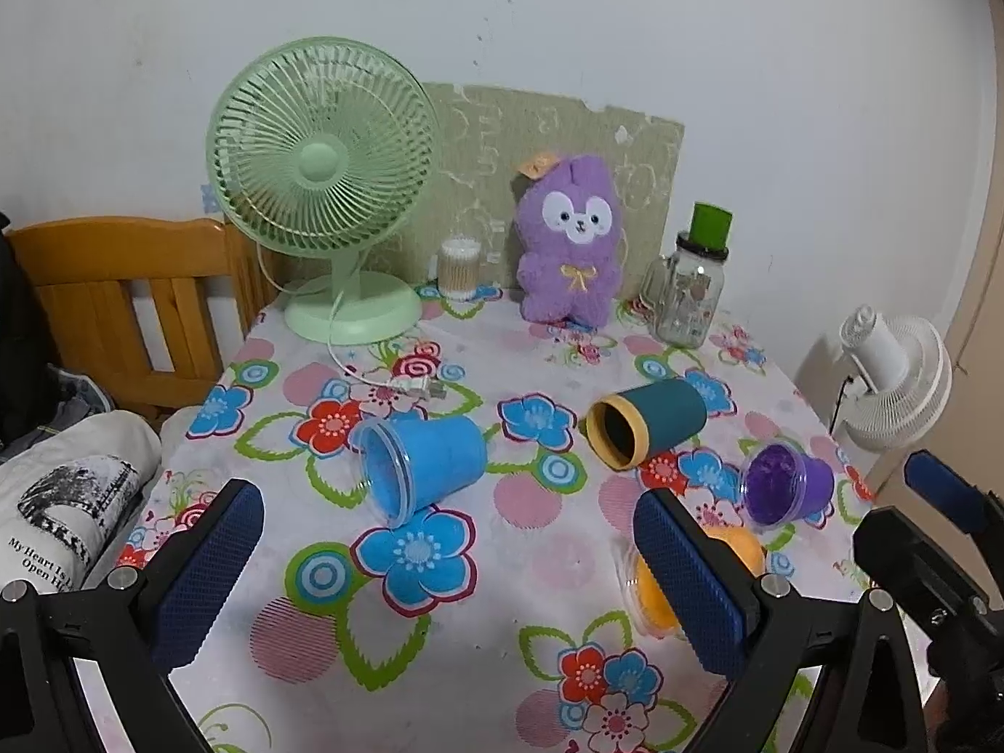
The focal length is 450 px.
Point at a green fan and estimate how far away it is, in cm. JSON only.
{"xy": [326, 190], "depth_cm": 36.7}
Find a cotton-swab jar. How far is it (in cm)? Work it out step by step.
Position in the image: (460, 267)
Opposite edges: (455, 300), (460, 235)
Span in the image = √((460 − 455)² + (300 − 235)²) = 65 px
Actual span ≈ 9.0 cm
Distance from the camera = focal length × actual span ÷ span in the image = 450 × 9.0 ÷ 65 = 62.3 cm
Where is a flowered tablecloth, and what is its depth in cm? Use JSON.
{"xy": [515, 685], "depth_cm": 20.6}
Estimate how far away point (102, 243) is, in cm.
55.3
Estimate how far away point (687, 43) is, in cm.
43.8
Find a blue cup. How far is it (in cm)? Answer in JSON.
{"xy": [424, 466], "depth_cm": 28.5}
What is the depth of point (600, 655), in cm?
21.9
